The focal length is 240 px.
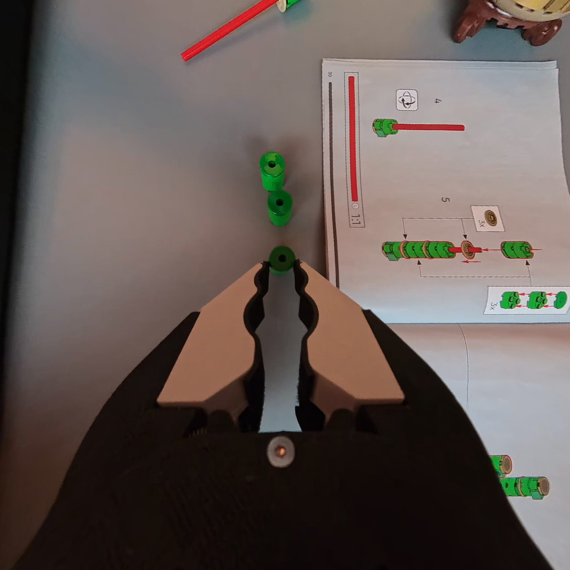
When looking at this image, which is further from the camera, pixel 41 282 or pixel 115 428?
pixel 41 282

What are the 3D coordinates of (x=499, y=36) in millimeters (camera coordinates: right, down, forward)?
(163, -189, 182)

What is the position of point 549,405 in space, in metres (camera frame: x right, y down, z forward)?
(0.179, 0.082, 0.162)

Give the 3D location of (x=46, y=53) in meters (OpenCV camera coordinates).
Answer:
(-0.173, -0.168, 0.174)

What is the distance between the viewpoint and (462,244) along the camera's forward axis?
0.533ft

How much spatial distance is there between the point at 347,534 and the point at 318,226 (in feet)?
0.508

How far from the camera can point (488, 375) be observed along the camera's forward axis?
16.2 centimetres

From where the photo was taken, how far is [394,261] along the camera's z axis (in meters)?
0.160

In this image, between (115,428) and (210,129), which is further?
(210,129)

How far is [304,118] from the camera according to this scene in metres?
0.175

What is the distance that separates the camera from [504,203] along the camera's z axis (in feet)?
0.555

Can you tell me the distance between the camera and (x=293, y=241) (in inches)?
6.65

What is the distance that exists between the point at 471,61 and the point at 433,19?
0.044 meters

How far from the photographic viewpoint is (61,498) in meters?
0.047

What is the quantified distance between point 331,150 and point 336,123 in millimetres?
20

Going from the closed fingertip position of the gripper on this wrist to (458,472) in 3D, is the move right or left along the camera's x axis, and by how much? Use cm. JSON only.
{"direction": "right", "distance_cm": 3.8}

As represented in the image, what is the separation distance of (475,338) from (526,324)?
4.1cm

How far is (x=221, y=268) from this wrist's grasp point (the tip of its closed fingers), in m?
0.045

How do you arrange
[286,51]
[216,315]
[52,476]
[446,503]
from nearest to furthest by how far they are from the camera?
[446,503] < [216,315] < [52,476] < [286,51]

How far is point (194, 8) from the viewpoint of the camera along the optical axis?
17.9 cm

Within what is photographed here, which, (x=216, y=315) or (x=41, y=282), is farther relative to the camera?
(x=41, y=282)

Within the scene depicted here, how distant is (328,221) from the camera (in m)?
0.165

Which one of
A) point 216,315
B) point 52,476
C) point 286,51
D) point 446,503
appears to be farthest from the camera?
point 286,51

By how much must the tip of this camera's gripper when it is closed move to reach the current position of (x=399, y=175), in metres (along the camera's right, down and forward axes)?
(0.084, -0.065, 0.019)

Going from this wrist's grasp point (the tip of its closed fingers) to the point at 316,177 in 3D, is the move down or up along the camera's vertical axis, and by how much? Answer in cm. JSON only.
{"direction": "up", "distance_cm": 6.4}

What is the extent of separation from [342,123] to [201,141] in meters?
0.103

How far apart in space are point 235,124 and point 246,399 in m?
0.184
